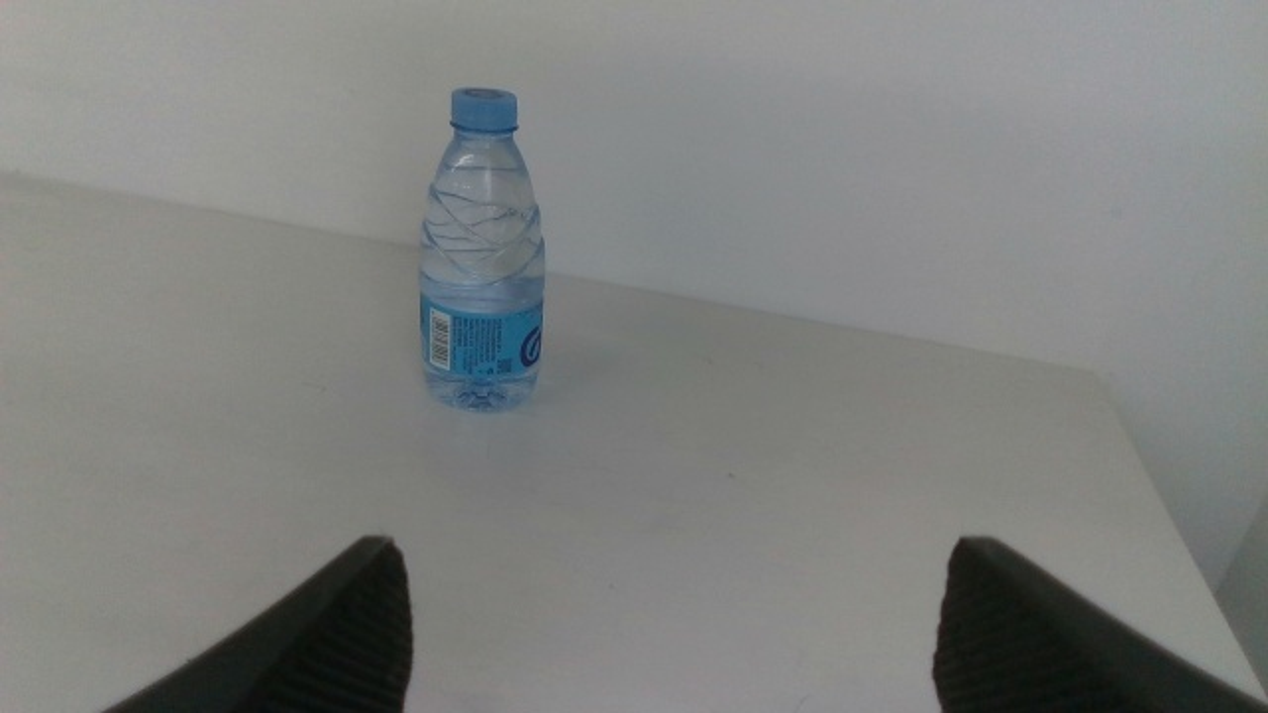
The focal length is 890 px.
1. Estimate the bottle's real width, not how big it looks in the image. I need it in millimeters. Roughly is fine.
Measured across, the bottle comes to 60 mm.
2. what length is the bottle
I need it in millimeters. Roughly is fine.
Based on the photo, the length of the bottle is estimated at 165 mm.
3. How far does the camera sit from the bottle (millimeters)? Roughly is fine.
In this image, the depth of the bottle is roughly 442 mm.
